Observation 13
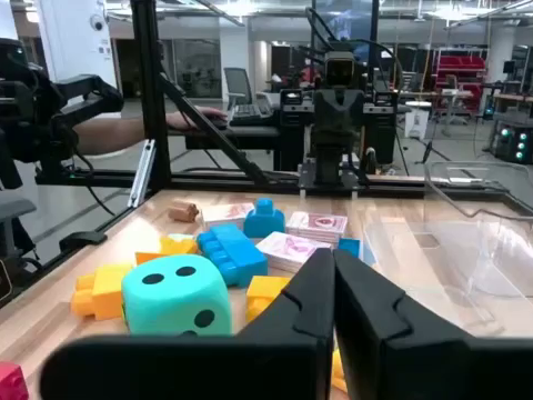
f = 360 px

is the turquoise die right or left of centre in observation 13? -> left
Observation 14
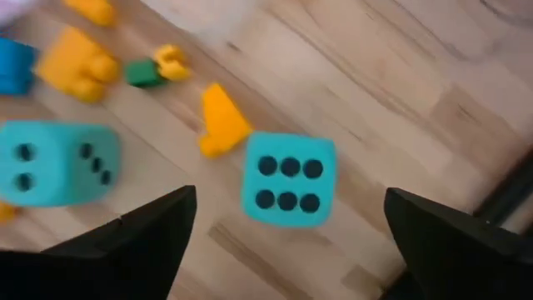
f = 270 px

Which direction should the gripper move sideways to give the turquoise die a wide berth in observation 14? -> right
